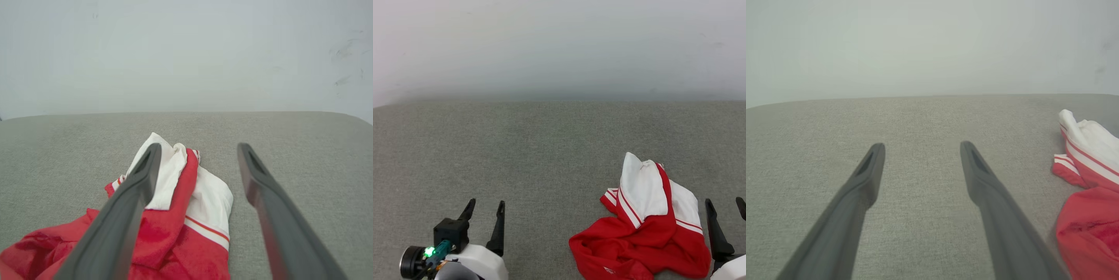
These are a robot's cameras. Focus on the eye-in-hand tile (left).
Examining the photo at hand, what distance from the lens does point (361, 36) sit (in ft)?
1.578

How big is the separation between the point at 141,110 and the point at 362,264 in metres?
0.702

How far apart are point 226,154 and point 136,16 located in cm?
50.6

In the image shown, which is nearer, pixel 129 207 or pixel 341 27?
pixel 129 207

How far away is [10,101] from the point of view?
32.73 inches

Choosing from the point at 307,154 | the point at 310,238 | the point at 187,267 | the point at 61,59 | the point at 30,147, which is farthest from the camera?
the point at 61,59

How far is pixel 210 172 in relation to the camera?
0.297 meters

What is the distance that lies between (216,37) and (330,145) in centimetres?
42.3

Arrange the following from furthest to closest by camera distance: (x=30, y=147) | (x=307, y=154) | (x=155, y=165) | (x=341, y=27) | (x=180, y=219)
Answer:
(x=341, y=27) > (x=30, y=147) > (x=307, y=154) > (x=180, y=219) > (x=155, y=165)

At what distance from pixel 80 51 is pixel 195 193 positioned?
656 millimetres

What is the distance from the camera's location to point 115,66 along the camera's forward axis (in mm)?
655

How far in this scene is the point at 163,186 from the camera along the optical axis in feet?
0.766

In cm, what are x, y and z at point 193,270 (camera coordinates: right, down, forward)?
(0.7, 12.5, 18.1)

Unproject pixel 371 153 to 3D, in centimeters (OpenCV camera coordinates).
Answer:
(32.8, 2.3, 30.8)

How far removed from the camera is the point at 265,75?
0.585 m

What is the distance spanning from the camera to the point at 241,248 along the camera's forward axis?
206 mm

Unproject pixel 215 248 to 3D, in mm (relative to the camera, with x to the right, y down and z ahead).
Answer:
(30, 113, 194)

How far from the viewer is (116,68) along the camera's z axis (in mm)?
659

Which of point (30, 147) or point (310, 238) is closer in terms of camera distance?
point (310, 238)

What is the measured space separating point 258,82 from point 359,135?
1.066ft

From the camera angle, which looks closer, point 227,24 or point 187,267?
point 187,267

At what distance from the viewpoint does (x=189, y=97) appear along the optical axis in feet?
2.203

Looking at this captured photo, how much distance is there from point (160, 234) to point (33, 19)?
2.643 ft
